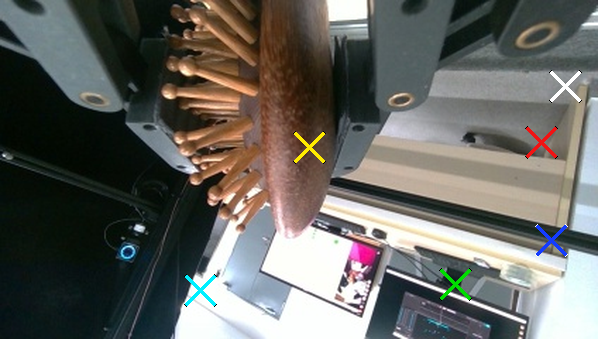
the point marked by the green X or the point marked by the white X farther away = point marked by the green X
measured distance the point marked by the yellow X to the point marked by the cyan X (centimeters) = 588.0
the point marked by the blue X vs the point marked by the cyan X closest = point marked by the blue X
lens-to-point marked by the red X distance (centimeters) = 152.3
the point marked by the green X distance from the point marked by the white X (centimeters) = 97.3
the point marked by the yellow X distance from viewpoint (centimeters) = 7.7
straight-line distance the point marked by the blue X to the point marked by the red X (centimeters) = 101.1
